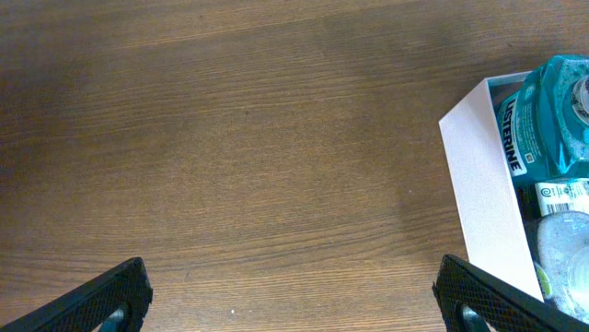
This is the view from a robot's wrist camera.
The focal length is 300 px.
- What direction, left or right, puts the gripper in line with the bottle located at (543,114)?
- Right.
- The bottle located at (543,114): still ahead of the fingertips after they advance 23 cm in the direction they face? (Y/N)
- N.
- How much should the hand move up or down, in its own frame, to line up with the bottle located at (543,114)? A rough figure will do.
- 2 cm up.
